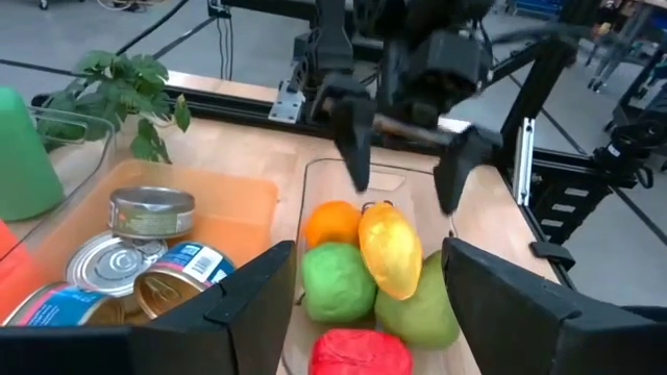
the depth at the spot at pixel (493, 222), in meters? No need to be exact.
It's 0.52 m away.

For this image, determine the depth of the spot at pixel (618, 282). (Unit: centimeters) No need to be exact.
160 cm from the camera.

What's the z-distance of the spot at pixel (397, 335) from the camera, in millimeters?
I'd say 297 mm.

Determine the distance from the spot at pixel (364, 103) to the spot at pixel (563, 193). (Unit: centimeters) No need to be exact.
Close to 58 cm.

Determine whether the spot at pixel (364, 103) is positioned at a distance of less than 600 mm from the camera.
Yes

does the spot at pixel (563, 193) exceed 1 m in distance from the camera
No

